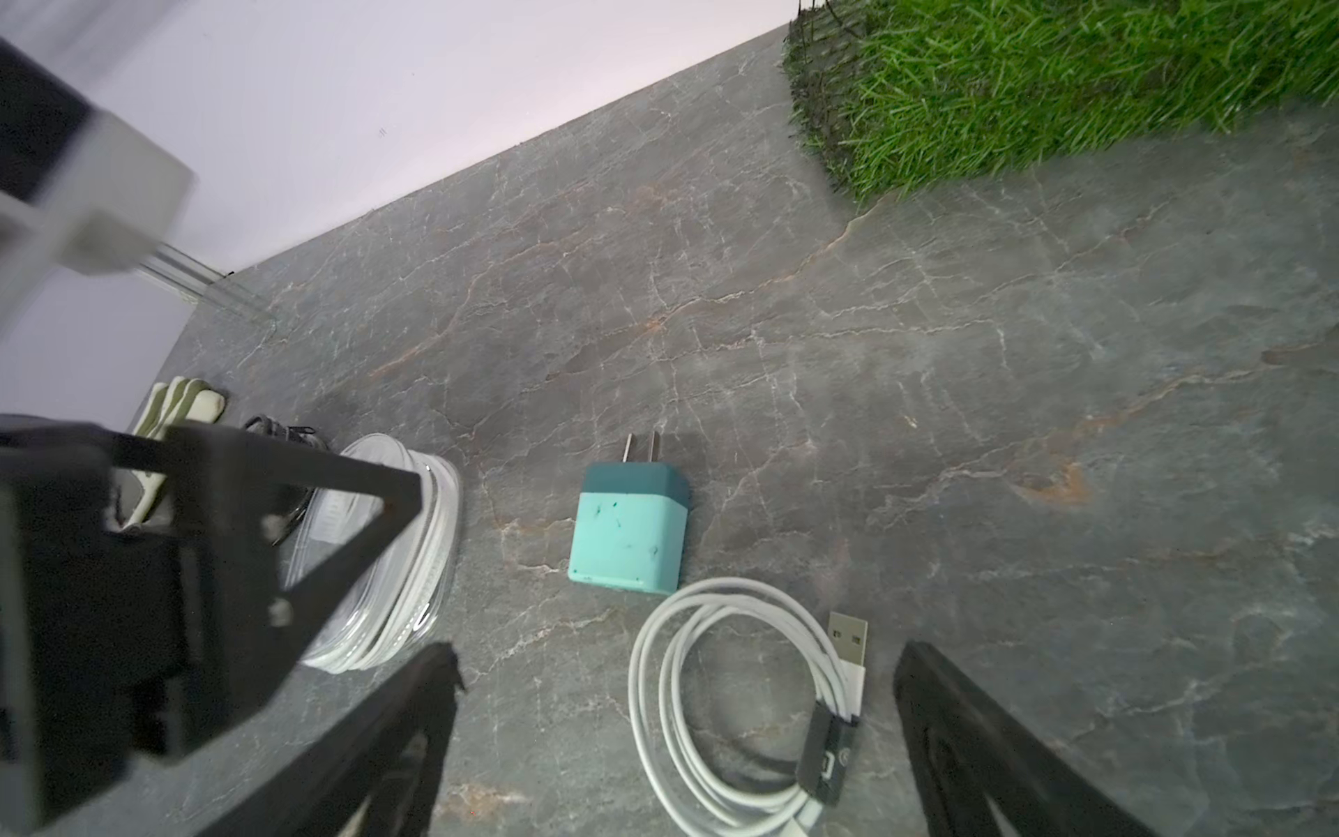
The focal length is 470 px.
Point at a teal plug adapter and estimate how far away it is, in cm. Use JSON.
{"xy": [628, 532], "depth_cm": 17.9}
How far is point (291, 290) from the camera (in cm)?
47.1
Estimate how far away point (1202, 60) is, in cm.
15.8
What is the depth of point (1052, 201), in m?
0.189
